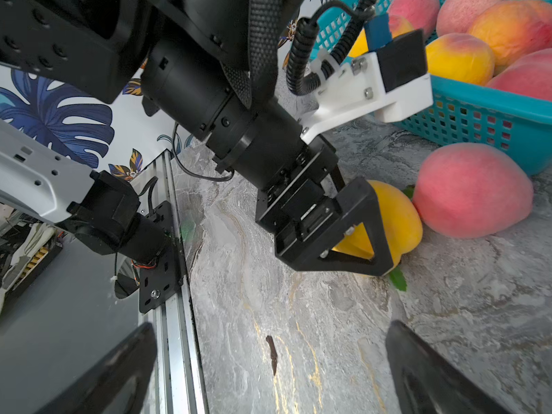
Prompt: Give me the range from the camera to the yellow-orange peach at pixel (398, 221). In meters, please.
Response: Around 0.190m.

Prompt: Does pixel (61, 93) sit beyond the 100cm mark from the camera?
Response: No

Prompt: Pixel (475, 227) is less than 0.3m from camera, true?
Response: Yes

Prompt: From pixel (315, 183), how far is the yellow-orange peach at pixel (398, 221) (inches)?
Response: Just about 3.6in.

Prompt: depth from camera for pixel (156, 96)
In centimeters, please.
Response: It's about 13.8cm away.

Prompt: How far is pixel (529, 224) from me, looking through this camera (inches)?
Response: Looks like 7.9in.

